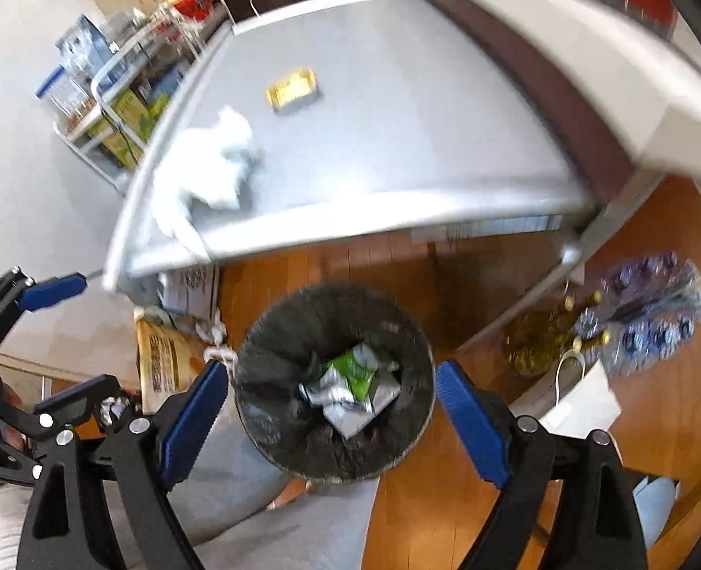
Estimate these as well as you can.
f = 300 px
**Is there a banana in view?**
No.

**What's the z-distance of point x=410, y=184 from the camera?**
18.1 cm.

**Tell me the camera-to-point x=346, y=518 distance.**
30.3 cm.

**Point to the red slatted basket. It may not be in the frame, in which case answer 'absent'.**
absent

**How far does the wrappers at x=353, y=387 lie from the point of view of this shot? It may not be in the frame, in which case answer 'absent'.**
46.7 cm.

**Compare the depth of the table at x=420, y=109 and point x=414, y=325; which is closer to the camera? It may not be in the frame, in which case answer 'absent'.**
The table at x=420, y=109.

